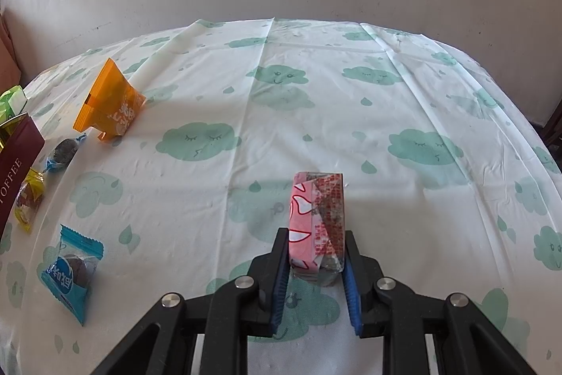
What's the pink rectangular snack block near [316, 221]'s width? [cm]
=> Width-wise, the pink rectangular snack block near [316, 221] comes in at 2.4 centimeters.
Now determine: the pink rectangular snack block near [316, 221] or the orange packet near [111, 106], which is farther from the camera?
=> Between the pink rectangular snack block near [316, 221] and the orange packet near [111, 106], the greater distance from the camera belongs to the orange packet.
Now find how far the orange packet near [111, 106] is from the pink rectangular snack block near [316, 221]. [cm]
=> The estimated distance from the orange packet near [111, 106] to the pink rectangular snack block near [316, 221] is 20.0 centimeters.
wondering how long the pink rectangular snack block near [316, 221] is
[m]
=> The actual length of the pink rectangular snack block near [316, 221] is close to 0.052 meters.
